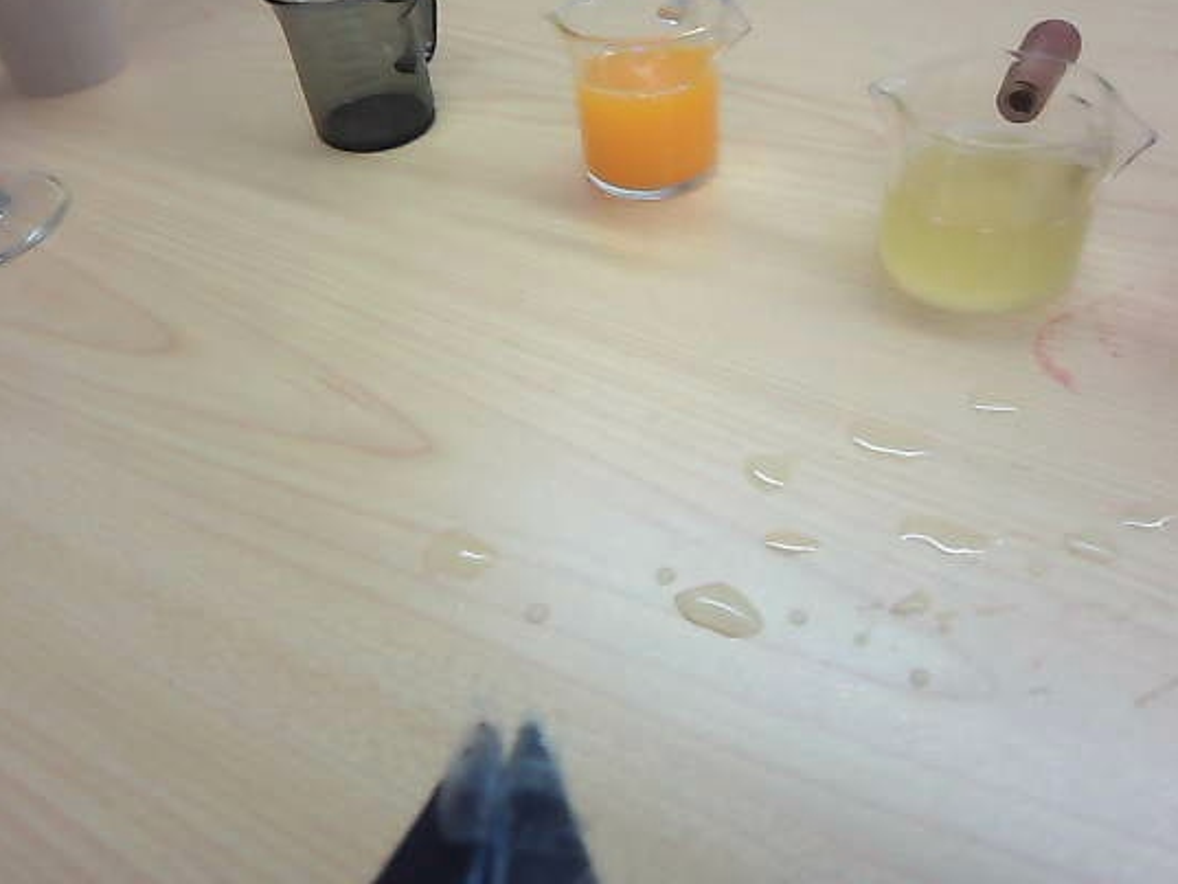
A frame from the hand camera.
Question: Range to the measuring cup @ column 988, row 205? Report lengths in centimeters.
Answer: 27.6

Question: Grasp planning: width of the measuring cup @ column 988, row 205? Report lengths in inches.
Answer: 2.5

